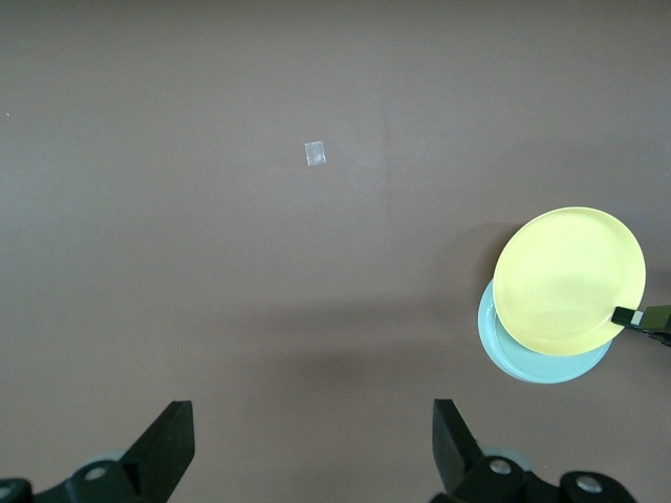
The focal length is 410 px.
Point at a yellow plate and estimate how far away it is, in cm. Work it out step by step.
Pixel: (571, 266)
Edges: (494, 281), (644, 281)
Size in pixels = 644 - 494 = 150 px
Actual size ≈ 18.0 cm
Depth = focal length · actual size / size in pixels = 410 · 18.0 / 150 = 49.2 cm
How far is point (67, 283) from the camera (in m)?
0.565
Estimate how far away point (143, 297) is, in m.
0.563
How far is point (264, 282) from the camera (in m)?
0.553
